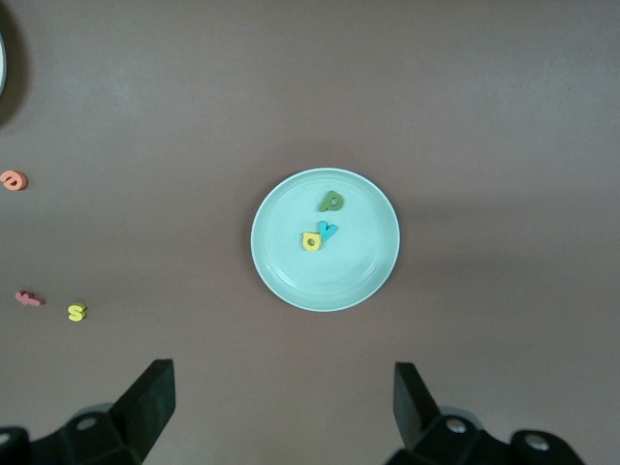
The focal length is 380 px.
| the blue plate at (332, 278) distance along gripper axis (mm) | 370 |
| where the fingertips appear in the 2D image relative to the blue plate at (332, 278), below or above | below |
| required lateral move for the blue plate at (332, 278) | right |
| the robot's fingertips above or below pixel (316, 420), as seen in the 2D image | above |
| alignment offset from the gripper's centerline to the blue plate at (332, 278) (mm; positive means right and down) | 43, 47 |
